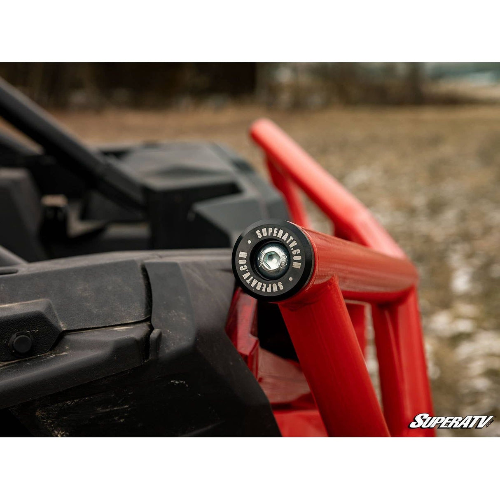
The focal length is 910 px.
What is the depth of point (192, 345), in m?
0.571
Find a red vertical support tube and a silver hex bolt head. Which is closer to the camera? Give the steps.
Red vertical support tube: pixel (334, 364), depth ≈ 58.3 cm
Silver hex bolt head: pixel (273, 260), depth ≈ 50.7 cm
Depths: 50.7 < 58.3
Closer: silver hex bolt head
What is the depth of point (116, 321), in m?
0.568
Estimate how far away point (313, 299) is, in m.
0.547
